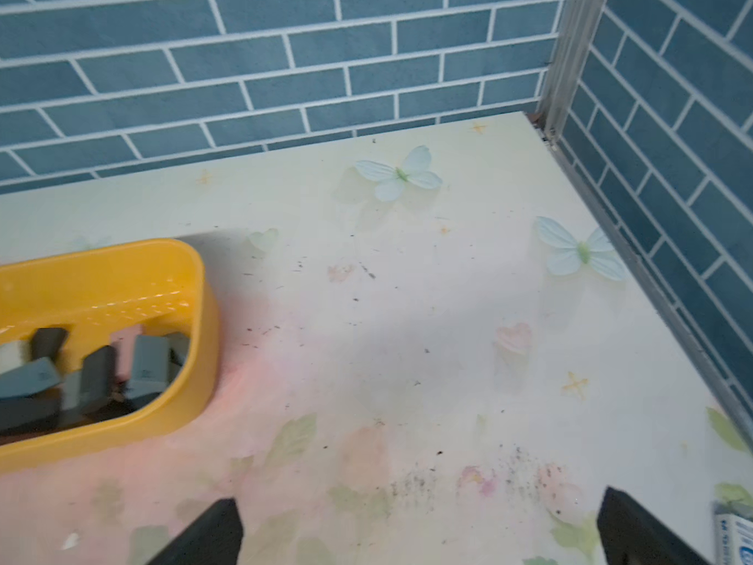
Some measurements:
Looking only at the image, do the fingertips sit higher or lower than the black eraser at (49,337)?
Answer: lower
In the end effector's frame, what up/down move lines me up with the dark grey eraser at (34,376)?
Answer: down 10.9 centimeters
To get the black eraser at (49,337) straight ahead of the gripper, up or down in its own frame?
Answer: down
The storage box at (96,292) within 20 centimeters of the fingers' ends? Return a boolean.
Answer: false
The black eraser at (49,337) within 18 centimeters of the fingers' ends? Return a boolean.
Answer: false
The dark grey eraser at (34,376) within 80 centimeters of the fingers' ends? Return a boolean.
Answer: true
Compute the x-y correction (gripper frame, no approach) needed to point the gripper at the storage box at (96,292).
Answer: left 31.2 centimeters / down 7.0 centimeters
